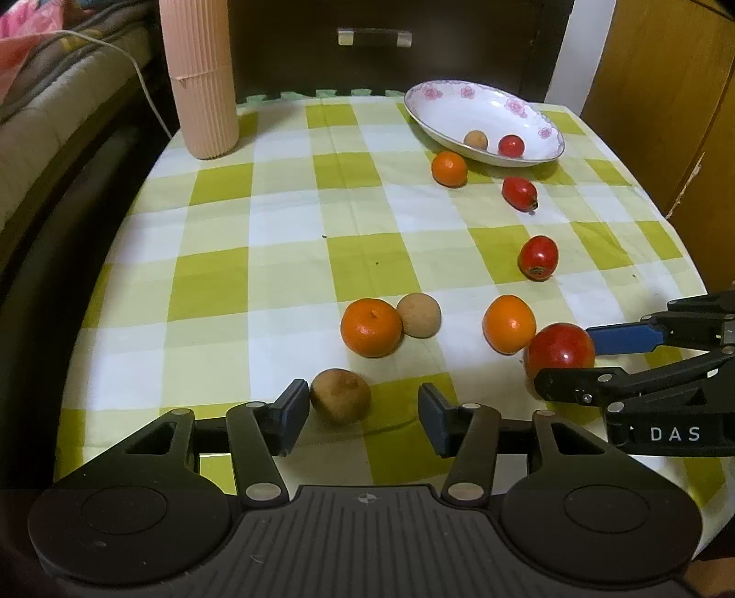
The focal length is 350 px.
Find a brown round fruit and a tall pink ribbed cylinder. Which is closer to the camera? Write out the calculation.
Brown round fruit: pixel (340, 395), depth ≈ 15.5 cm
Tall pink ribbed cylinder: pixel (197, 61), depth ≈ 20.3 cm
Comparison: 15.5 < 20.3
Closer to the camera: brown round fruit
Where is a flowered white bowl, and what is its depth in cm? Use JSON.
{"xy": [448, 108], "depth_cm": 35.6}
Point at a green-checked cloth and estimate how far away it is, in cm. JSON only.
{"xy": [238, 260], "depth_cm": 22.5}
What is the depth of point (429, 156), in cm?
31.4
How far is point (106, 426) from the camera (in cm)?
15.0
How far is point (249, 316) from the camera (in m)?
0.202
